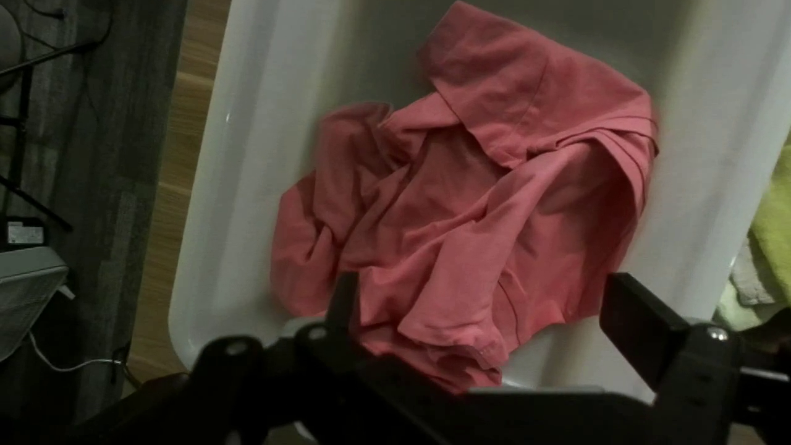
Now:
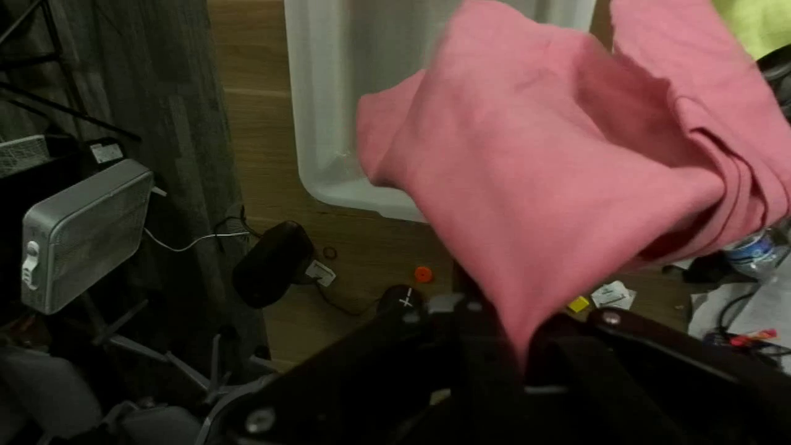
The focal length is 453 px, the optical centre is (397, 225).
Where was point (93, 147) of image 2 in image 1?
[11, 224]
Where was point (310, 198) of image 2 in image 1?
hidden
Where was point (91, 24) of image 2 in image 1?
[72, 103]
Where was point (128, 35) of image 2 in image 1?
[105, 122]
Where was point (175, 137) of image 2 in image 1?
[111, 236]
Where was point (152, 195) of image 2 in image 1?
[56, 294]
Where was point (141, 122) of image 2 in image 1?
[80, 211]
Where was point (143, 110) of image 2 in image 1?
[88, 199]
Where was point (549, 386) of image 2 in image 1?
on the gripper
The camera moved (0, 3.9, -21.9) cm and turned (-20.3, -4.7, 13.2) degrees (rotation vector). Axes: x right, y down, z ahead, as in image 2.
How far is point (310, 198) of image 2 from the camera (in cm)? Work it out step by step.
Same point in image 1: hidden, so can't triangulate
Depth by eye ≈ 94.6 cm
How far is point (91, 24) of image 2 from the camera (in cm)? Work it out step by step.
Same point in image 1: (72, 103)
Lens distortion: small
With the camera's turn undone = (72, 103) rotated by (20.3, 4.7, -13.2) degrees = (46, 7)
Parallax in x = 46 − 91 = -45 px
Pixels from centre = 46 − 397 = -351 px
Depth = (focal length × move right − pixels from centre × move ahead) / parallax = (453 × 0 − (-351) × (-21.9)) / (-45) = (0 − 7686.9) / (-45) = -7686.9 / (-45) = 170.8 cm
